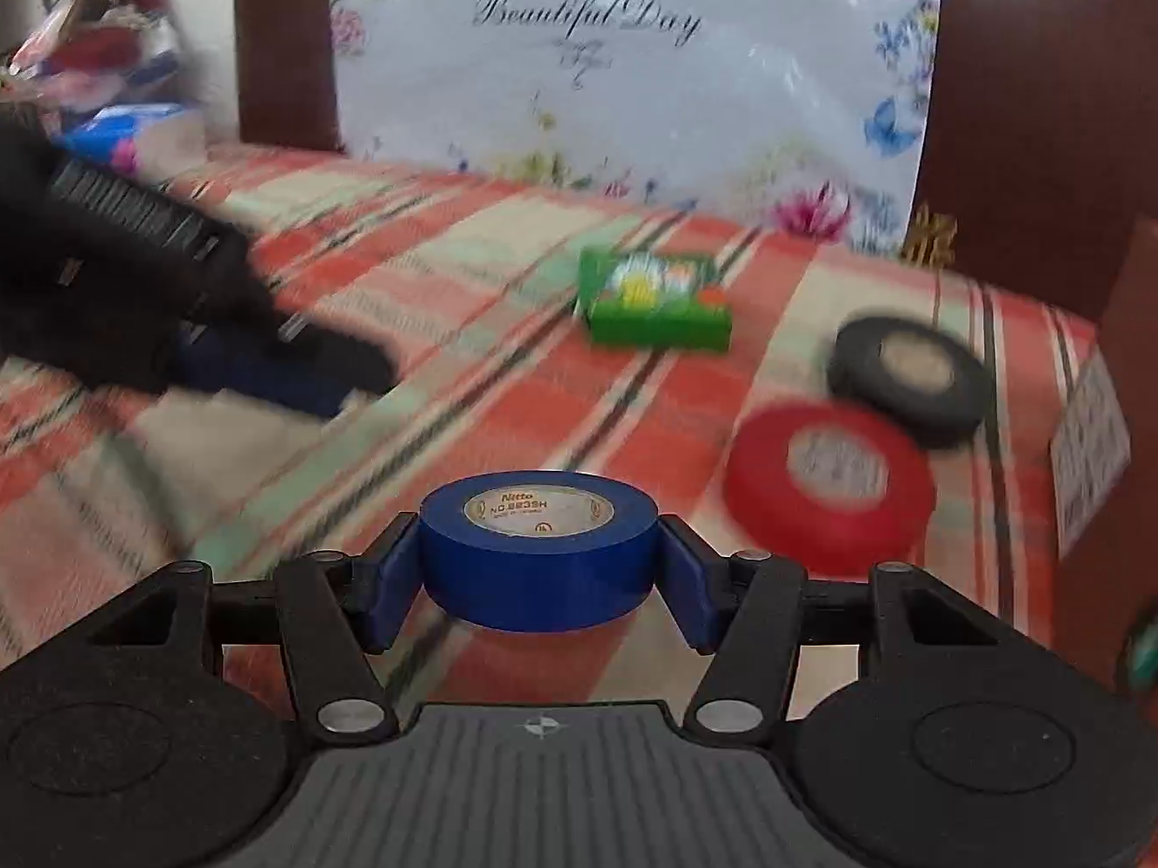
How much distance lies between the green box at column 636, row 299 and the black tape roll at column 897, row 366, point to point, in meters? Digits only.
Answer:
0.112
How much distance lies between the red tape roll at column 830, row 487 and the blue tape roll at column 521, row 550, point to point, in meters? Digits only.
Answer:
0.116
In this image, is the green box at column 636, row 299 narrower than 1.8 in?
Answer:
no
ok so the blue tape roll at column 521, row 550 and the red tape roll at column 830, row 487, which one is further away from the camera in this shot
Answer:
red tape roll
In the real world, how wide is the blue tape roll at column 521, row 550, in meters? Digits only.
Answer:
0.044
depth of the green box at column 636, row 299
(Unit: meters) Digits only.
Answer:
0.262
